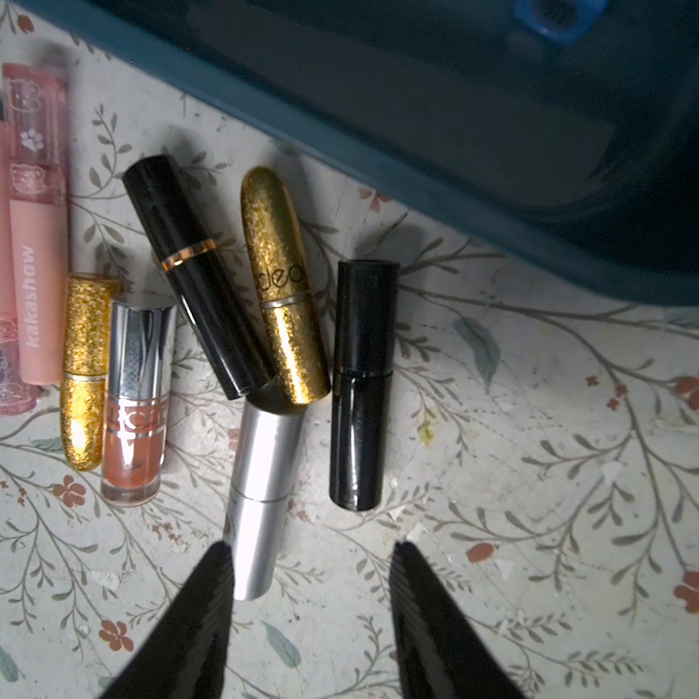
In this wrist-cam shot, is the lipstick located at (180, 241) right of the fingers? Answer: no
how far do the fingers have to go forward to get to the lipstick located at (180, 241)
Use metres. Tell me briefly. Answer: Still 0.064 m.
Advance the TCP 0.09 m along its approach direction: would it remain short of the slim gold tube located at (278, 258)? Answer: no
Gripper-to-slim gold tube located at (278, 258) alignment offset, please. Use metres. Answer in a sentence. Answer: It needs 0.014 m left and 0.055 m up.
